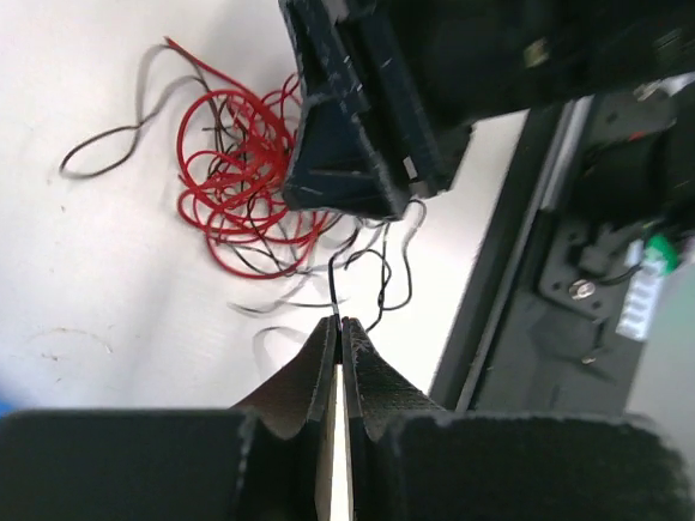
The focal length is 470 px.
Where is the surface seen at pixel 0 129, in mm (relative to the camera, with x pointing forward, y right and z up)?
(260, -193, 73)

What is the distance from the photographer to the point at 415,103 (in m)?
0.172

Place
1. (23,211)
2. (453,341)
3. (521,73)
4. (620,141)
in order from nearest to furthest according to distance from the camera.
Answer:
(521,73) → (23,211) → (453,341) → (620,141)

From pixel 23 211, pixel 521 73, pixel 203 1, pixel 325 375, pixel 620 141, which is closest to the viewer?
pixel 325 375

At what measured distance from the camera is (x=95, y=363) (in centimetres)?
27.0

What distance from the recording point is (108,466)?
0.100 feet

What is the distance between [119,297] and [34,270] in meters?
0.047

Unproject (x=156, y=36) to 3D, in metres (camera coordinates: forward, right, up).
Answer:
(0.283, -0.115, 0.135)

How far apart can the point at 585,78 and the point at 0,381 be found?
0.316 m

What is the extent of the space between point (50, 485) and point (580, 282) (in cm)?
38.0

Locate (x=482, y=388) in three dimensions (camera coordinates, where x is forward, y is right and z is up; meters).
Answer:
(0.340, 0.098, -0.094)

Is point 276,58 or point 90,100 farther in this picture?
point 276,58

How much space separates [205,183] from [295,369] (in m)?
0.217

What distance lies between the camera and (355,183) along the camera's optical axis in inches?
8.68

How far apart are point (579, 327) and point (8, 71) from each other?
41.2 cm

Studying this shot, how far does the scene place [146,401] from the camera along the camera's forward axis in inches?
10.92

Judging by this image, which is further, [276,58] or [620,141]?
[620,141]

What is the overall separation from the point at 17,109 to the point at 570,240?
372mm

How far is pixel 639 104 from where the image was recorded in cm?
37.4

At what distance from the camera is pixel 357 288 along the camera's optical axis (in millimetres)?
316

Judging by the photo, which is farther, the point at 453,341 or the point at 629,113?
the point at 629,113

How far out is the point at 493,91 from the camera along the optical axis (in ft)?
0.550

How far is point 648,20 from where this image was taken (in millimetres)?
135
